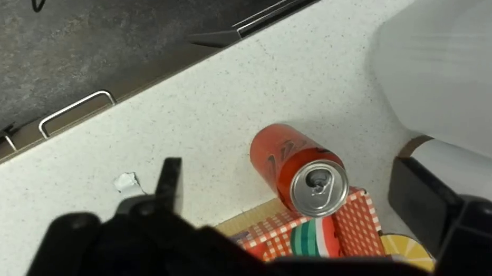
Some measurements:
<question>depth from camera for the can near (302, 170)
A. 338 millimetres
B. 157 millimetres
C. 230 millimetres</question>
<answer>A</answer>
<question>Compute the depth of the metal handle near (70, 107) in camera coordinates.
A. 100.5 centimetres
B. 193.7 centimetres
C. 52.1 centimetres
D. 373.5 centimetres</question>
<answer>C</answer>
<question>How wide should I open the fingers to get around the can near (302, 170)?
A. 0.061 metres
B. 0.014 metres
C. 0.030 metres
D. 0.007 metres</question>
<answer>A</answer>
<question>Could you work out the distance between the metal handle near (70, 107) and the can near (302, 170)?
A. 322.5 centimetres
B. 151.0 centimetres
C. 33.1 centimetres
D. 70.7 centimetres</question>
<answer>C</answer>
